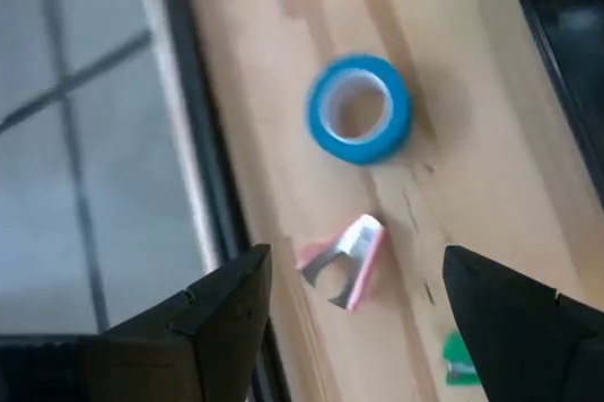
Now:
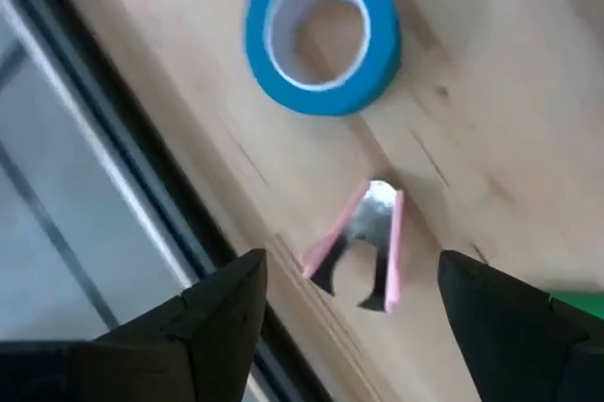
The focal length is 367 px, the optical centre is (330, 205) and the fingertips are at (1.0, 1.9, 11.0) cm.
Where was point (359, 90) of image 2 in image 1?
[374, 149]
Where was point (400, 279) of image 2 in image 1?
[364, 290]
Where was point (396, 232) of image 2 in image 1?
[372, 254]
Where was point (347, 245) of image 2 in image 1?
[333, 256]
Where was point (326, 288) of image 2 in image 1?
[310, 281]
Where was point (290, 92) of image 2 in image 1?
[329, 139]
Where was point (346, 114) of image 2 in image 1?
[361, 165]
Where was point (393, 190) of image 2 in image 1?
[378, 224]
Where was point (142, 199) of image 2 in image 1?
[202, 187]
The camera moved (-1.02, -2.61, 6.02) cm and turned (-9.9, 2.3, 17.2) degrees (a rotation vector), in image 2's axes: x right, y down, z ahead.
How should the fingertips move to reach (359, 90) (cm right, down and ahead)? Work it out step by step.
Same point in image 1: (374, 149)
Lens distortion: small
Without the rotation = (374, 149) rotated by (9.9, -2.3, -17.2) degrees = (332, 74)
Parallax in x = 332 - 359 = -27 px
Pixels from centre = 332 - 330 = 2 px
Depth = (focal length * move right - pixels from centre * move ahead) / parallax = (367 * (-1.02) - 2 * 6.02) / (-27) = (-374.34 - 12.04) / (-27) = -386.38 / (-27) = 14.3 cm
Right of the camera = (x - centre x) * depth / focal length = (359 - 330) * 14.3 / 367 = 1.1 cm
Down from the camera = (y - centre y) * depth / focal length = (90 - 205) * 14.3 / 367 = -4.5 cm
Offset = (right, down, depth) - fingertips = (1.1, -4.5, 14.3) - (1.0, 1.9, 11.0) = (0.1, -6.4, 3.3) cm
Between the fingers? no
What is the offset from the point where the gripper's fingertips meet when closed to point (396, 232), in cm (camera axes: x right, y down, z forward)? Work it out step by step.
Same point in image 1: (372, 254)
Lens distortion: small
Without the rotation = (372, 254) rotated by (9.9, -2.3, -17.2) degrees = (360, 179)
Parallax in y = 179 - 232 = -53 px
Pixels from centre = 179 - 205 = -26 px
Depth = (focal length * move down - pixels from centre * move ahead) / parallax = (367 * (-2.61) - (-26) * 6.02) / (-53) = (-957.87 - (-156.52)) / (-53) = -801.35 / (-53) = 15.1 cm
Right of the camera = (x - centre x) * depth / focal length = (396 - 330) * 15.1 / 367 = 2.7 cm
Down from the camera = (y - centre y) * depth / focal length = (232 - 205) * 15.1 / 367 = 1.1 cm
Offset = (right, down, depth) - fingertips = (2.7, 1.1, 15.1) - (1.0, 1.9, 11.0) = (1.7, -0.8, 4.1) cm
Between the fingers? no
